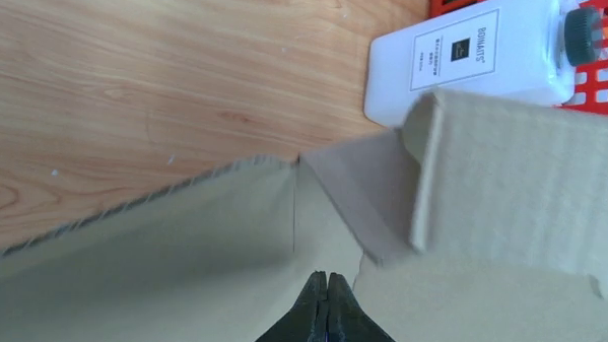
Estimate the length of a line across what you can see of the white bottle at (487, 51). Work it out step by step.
True span ≈ 17.7 cm
Endpoints: (369, 68), (600, 36)
Apparent span = √((600 - 369)² + (68 - 36)²) = 233 px
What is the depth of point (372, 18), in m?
0.398
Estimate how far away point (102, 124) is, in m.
0.241
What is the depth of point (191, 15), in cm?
27.6
